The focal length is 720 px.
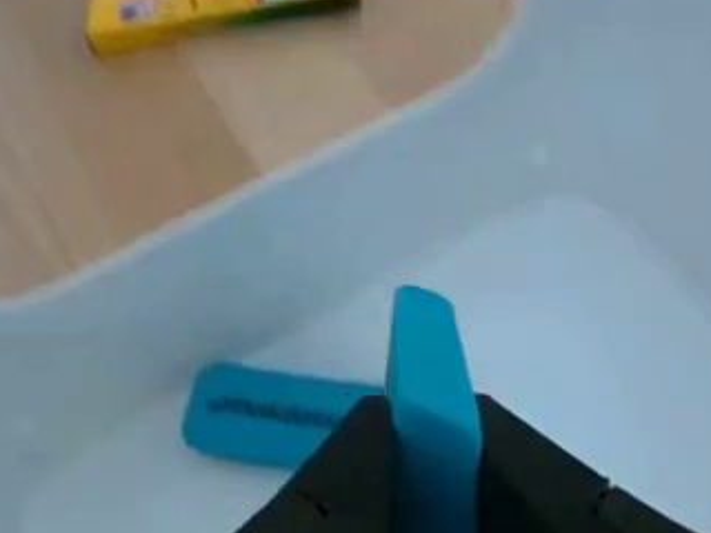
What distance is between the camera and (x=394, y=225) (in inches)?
7.09

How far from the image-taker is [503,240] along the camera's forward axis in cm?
19.9

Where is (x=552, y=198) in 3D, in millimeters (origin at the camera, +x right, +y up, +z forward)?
(54, 18, 200)

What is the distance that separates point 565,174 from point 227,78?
0.122 m

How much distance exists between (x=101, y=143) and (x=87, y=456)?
0.369 ft

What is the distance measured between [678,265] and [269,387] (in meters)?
0.106

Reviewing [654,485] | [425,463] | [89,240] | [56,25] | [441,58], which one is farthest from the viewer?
[56,25]

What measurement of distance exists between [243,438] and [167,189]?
3.74 inches

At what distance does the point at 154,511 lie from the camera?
0.554ft

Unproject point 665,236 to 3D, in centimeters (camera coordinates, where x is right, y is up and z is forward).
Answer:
(7.7, 0.7, 17.8)

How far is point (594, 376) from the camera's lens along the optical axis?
17.5 cm

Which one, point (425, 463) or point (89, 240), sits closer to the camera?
point (425, 463)

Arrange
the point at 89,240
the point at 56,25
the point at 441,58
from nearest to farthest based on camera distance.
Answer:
1. the point at 89,240
2. the point at 441,58
3. the point at 56,25

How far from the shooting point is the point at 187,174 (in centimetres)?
22.9

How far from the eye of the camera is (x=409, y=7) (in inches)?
10.20

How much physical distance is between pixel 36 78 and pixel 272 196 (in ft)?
0.525

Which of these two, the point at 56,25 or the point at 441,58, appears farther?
the point at 56,25

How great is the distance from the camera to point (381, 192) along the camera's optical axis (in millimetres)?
168

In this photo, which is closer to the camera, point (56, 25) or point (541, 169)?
point (541, 169)

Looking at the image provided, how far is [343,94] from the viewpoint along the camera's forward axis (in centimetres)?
24.0

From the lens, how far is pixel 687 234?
0.172m

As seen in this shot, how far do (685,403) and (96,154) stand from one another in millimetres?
191

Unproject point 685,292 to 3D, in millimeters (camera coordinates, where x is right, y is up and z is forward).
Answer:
(83, -7, 181)
